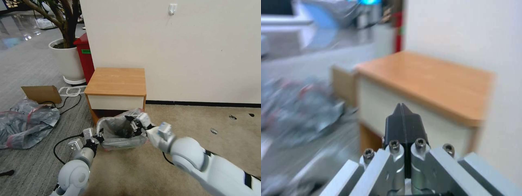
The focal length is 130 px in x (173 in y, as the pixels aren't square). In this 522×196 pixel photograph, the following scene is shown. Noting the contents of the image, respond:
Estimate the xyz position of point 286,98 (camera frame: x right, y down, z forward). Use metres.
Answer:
(-0.731, 0.002, 0.906)

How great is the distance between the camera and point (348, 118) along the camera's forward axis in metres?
1.009

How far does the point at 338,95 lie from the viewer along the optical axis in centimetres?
118.5

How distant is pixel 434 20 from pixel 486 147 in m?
0.495

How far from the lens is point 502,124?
1.759ft

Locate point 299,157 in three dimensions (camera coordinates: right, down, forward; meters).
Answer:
(-0.499, 0.242, 0.708)

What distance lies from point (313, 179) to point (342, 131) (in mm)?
292

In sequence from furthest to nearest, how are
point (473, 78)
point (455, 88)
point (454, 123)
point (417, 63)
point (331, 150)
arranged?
point (331, 150)
point (417, 63)
point (473, 78)
point (455, 88)
point (454, 123)

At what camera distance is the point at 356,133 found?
90.3 cm

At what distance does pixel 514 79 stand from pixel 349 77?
97.6cm

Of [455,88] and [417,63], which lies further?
[417,63]

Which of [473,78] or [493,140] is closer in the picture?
[473,78]

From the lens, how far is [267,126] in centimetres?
82.4

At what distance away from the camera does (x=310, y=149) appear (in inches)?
29.73

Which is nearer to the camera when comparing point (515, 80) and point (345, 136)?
point (515, 80)

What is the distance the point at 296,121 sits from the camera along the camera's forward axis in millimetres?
755

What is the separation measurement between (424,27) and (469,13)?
0.619 ft

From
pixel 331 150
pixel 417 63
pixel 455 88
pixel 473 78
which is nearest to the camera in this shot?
pixel 455 88

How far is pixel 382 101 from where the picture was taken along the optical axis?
1.392 feet

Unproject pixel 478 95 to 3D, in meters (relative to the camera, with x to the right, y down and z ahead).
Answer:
(0.217, -0.005, 0.330)

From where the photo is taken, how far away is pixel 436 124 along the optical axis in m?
0.320

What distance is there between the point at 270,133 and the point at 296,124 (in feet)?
0.734

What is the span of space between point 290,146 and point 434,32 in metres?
0.907
